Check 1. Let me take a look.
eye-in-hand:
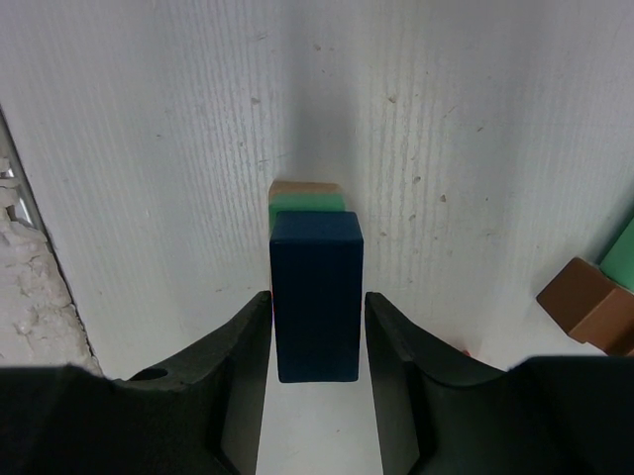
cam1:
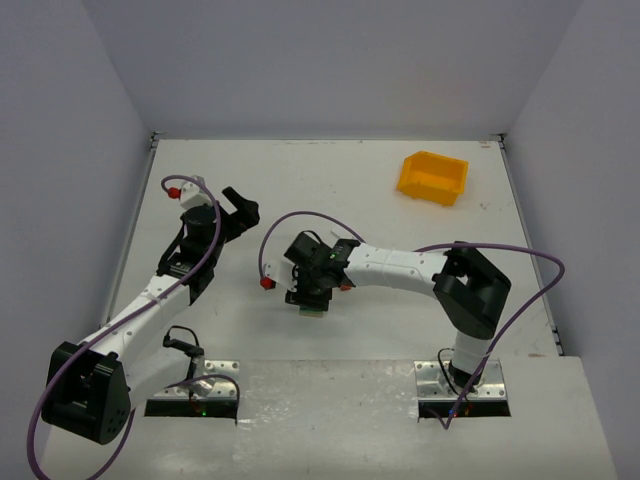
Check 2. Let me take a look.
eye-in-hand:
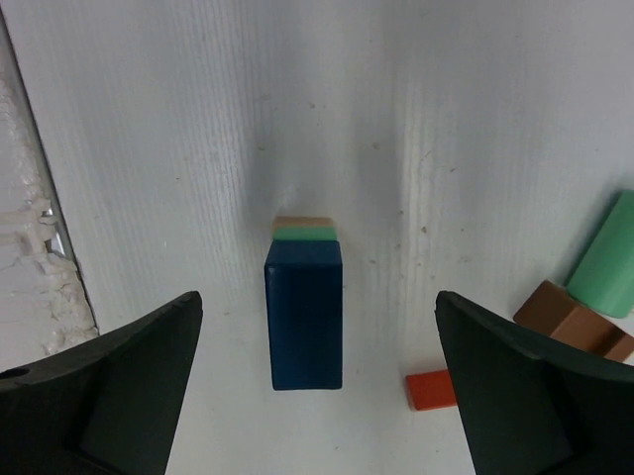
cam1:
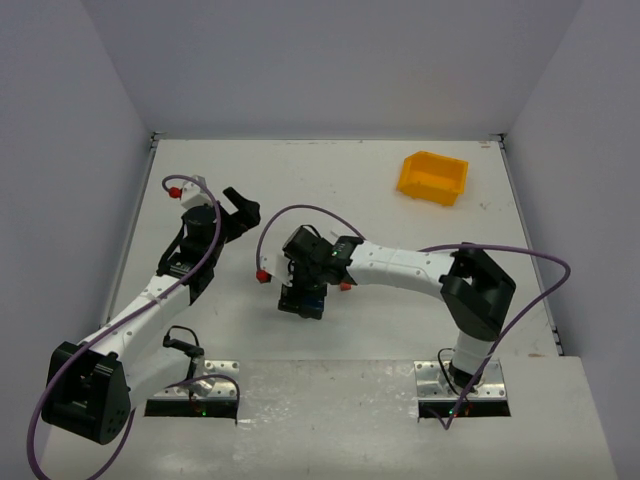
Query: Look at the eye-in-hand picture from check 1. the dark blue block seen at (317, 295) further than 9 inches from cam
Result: no
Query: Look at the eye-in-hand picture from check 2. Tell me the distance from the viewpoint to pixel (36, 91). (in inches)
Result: 7.1 inches
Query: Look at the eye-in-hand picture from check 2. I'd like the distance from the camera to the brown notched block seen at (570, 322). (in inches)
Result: 7.5 inches
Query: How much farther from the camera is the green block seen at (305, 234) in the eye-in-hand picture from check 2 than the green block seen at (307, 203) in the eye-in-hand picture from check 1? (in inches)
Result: 0.9 inches
